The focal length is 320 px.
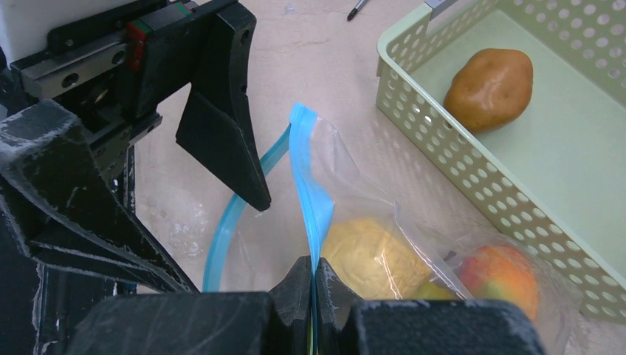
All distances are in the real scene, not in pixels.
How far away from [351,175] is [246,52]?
0.163m

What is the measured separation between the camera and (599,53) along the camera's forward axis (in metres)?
0.308

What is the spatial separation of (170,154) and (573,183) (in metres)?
0.390

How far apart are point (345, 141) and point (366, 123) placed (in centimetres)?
3.0

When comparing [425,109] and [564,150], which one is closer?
[425,109]

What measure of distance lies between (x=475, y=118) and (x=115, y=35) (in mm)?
270

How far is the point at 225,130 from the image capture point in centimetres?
18.7

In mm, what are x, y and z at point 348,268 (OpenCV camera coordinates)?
(19, 56, 205)

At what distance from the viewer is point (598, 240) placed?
0.284 m

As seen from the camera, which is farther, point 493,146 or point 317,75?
point 317,75

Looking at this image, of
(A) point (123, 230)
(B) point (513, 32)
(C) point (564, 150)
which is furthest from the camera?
(B) point (513, 32)

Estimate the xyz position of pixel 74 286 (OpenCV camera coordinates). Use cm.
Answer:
(-21.3, 9.1, 27.6)

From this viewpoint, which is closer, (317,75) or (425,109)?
(425,109)

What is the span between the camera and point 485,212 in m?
0.289

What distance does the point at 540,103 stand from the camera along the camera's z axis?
32.5cm

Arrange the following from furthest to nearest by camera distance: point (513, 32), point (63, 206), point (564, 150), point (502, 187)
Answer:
1. point (513, 32)
2. point (564, 150)
3. point (502, 187)
4. point (63, 206)

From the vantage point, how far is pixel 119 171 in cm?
17.9

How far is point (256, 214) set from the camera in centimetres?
29.9

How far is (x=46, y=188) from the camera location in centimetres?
9.2

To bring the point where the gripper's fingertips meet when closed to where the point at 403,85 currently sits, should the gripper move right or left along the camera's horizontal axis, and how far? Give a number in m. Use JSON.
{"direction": "right", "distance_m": 0.071}

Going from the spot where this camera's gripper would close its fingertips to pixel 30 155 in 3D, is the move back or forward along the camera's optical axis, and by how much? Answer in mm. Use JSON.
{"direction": "back", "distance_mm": 63}

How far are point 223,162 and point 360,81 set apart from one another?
194 mm

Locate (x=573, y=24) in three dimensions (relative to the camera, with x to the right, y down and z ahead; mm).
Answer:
(250, -154, 311)

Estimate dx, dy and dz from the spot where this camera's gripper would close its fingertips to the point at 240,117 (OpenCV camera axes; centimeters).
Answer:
(-4.2, -7.2, 3.5)

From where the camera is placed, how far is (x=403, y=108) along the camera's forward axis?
28.5 cm

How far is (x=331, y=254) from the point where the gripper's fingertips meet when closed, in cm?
6.5
